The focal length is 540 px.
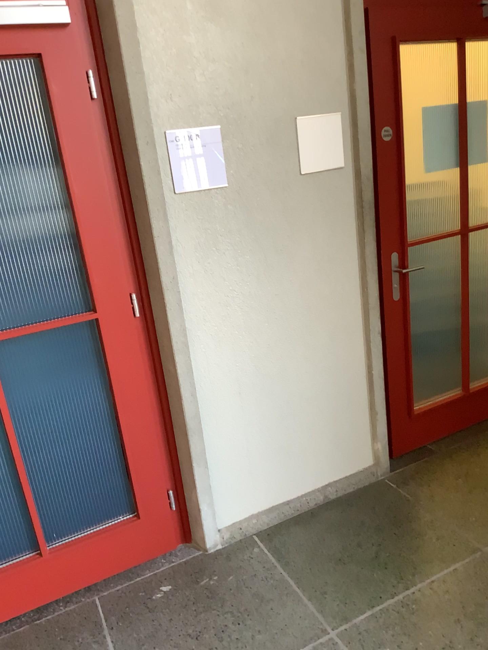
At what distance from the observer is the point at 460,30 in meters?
2.43

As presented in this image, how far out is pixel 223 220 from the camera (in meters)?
2.08

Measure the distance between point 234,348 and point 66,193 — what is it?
2.86ft

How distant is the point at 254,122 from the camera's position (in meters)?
2.06

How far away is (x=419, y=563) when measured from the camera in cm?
209

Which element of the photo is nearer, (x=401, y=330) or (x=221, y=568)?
(x=221, y=568)

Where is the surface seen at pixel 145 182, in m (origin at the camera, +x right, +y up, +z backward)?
(-0.35, 0.48, -1.90)

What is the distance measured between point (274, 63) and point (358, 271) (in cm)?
93

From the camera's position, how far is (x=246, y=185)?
209 centimetres

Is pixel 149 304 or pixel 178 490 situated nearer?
pixel 149 304

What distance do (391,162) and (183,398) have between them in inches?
55.7

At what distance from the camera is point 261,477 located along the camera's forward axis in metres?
2.41

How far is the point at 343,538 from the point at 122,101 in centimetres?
191

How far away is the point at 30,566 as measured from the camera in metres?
2.07

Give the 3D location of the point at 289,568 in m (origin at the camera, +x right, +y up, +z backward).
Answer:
(0.19, -1.00, -2.15)

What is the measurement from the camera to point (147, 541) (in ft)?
7.50

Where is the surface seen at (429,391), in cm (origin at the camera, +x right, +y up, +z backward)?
(100, -39, -289)

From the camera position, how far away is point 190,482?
225cm

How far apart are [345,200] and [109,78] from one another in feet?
3.50

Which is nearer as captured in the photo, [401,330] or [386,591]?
[386,591]

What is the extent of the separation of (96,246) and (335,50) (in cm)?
122

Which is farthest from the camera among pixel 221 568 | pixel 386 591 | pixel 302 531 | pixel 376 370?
pixel 376 370

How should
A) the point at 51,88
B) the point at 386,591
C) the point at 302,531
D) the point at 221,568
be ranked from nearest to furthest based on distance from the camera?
the point at 51,88, the point at 386,591, the point at 221,568, the point at 302,531
